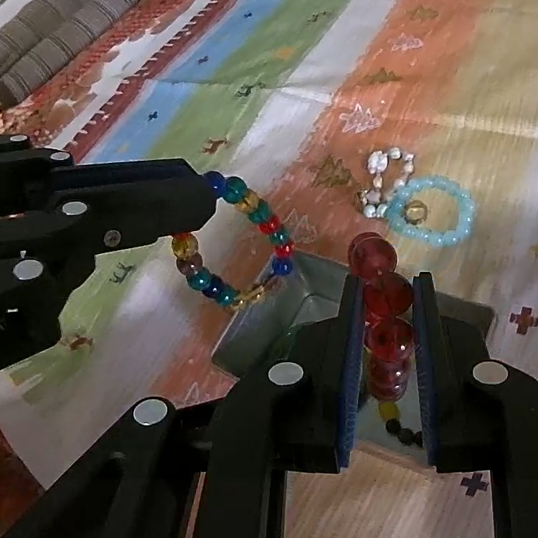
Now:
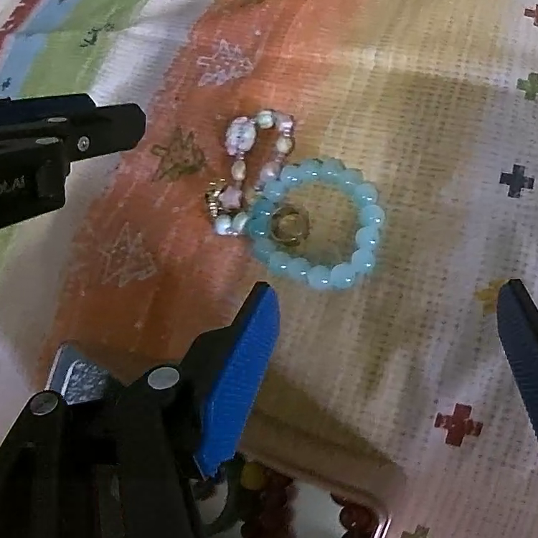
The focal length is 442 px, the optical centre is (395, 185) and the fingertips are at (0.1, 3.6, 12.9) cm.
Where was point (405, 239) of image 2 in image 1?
[486, 220]
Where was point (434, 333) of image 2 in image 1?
[506, 269]
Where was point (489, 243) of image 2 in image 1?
[537, 222]
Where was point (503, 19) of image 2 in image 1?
out of view
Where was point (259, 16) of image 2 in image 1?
[382, 92]
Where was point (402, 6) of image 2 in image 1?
[477, 93]
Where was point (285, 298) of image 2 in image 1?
[413, 251]
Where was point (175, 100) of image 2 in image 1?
[324, 139]
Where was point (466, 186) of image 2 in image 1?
[522, 192]
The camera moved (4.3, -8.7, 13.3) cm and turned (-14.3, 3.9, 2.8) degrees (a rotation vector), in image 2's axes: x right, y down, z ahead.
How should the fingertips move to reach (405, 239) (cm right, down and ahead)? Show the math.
Same point in image 1: (486, 220)
Lens distortion: small
With the camera's turn undone = (486, 220) rotated by (14.3, -3.9, -2.8) degrees = (455, 105)
Parallax in y = 105 - 239 = -134 px
Pixels from centre = 105 - 185 = -80 px
Depth = (focal length × move down - pixels from centre × move ahead) / parallax = (442 × (-8.7) - (-80) × 13.3) / (-134) = (-3845.4 - (-1064)) / (-134) = -2781.4 / (-134) = 20.8 cm
Right of the camera = (x - centre x) × depth / focal length = (405 - 395) × 20.8 / 442 = 0.5 cm
Down from the camera = (y - centre y) × depth / focal length = (239 - 185) × 20.8 / 442 = 2.5 cm
From the fingertips = (right, down, depth) - fingertips = (0.5, 2.5, 20.8) - (0.1, 3.6, 12.9) = (0.4, -1.1, 7.9) cm
Would the fingertips close on that exact spot? no
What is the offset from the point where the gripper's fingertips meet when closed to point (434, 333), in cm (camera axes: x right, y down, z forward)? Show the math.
Same point in image 1: (506, 269)
Lens distortion: small
With the camera's turn undone = (506, 269) rotated by (14.3, -3.9, -2.8) degrees = (474, 153)
Parallax in y = 153 - 333 = -180 px
Pixels from centre = 153 - 185 = -32 px
Depth = (focal length × move down - pixels from centre × move ahead) / parallax = (442 × (-8.7) - (-32) × 13.3) / (-180) = (-3845.4 - (-425.6)) / (-180) = -3419.8 / (-180) = 19.0 cm
Right of the camera ≈ 1.8 cm
Down from the camera ≈ 6.6 cm
From the fingertips = (right, down, depth) - fingertips = (1.8, 6.6, 19.0) - (0.1, 3.6, 12.9) = (1.7, 3.0, 6.1) cm
Would the fingertips close on that exact spot? no
